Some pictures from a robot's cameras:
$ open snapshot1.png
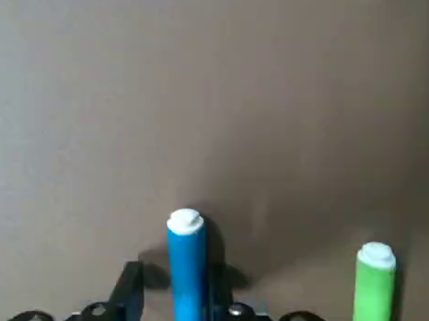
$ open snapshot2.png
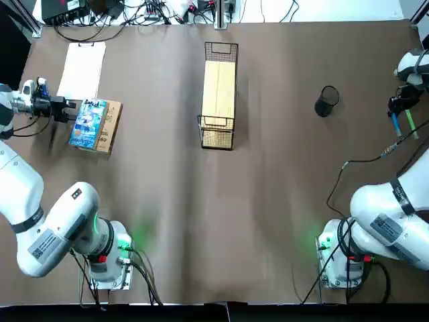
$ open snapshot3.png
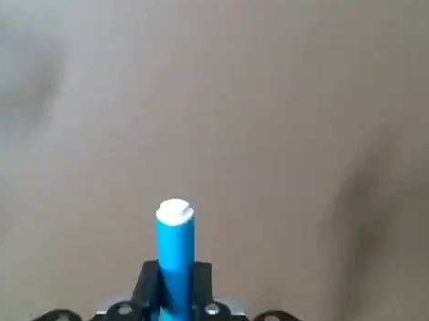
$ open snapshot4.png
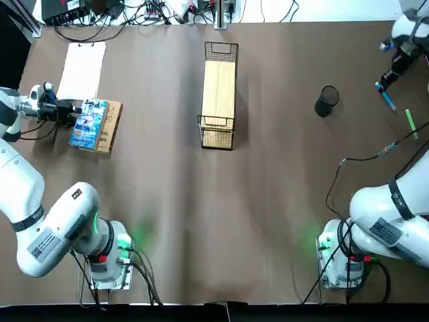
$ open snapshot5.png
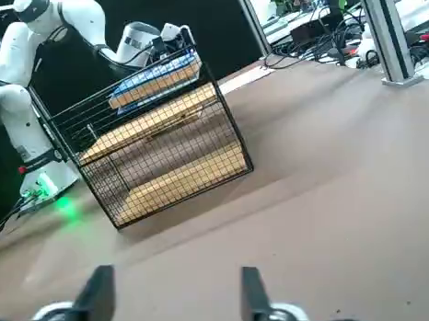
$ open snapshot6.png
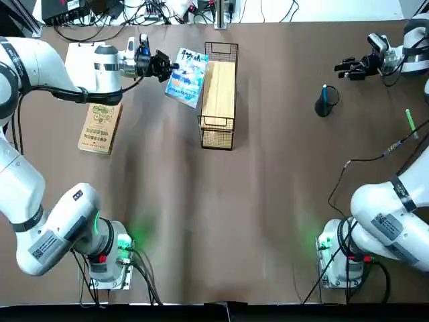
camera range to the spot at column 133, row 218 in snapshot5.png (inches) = 27.7
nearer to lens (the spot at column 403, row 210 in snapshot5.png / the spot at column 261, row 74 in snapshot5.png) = spot at column 403, row 210 in snapshot5.png
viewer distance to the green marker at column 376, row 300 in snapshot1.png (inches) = 6.1
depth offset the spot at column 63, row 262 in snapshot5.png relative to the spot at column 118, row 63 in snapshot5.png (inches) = -10.5
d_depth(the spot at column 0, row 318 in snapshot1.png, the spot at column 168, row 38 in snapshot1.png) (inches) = 1.2
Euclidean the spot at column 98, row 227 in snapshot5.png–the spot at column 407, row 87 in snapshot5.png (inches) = 26.7
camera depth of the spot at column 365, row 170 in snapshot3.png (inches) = 9.6
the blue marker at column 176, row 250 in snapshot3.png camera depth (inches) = 5.4
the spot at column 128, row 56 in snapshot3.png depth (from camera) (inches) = 9.2
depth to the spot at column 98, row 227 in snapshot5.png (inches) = 30.0
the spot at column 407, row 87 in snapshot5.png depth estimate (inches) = 26.7
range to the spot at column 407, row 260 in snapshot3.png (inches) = 10.3
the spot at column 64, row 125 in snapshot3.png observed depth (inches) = 10.0
